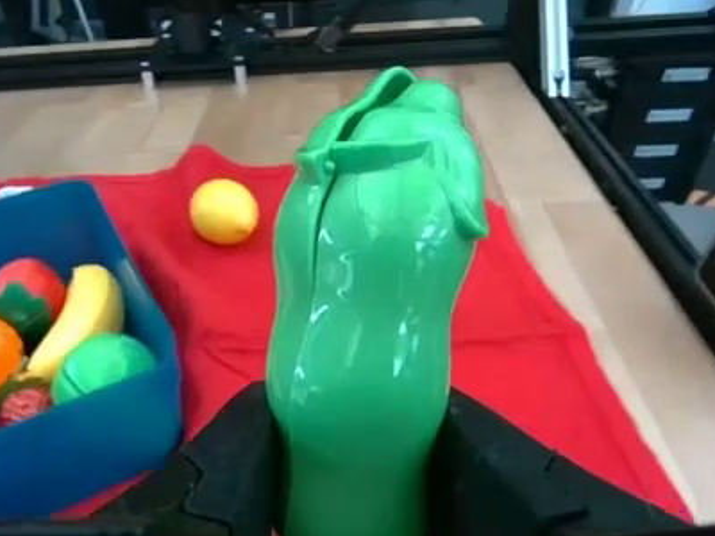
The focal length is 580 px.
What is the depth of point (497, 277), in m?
0.350
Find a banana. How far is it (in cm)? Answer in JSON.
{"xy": [90, 315], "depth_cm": 30.7}
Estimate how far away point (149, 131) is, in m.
0.564
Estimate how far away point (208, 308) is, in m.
0.343
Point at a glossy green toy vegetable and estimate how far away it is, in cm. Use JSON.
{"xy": [379, 222], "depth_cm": 7.8}
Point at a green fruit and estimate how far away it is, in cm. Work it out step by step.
Pixel: (109, 358)
Edge pixels: (54, 378), (142, 344)
Size in the image = sqrt((142 - 54)**2 + (378 - 344)**2) = 94 px
Physical size ~ 4.1 cm
Depth = focal length * physical size / size in the image = 580 * 4.1 / 94 = 25.3 cm
